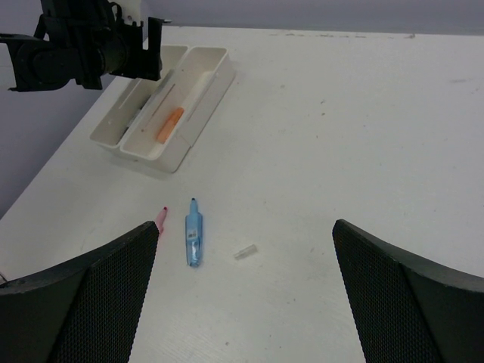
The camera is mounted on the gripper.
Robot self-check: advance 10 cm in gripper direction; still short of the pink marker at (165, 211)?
yep
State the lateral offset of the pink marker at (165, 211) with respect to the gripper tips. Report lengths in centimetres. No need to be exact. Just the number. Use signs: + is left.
14
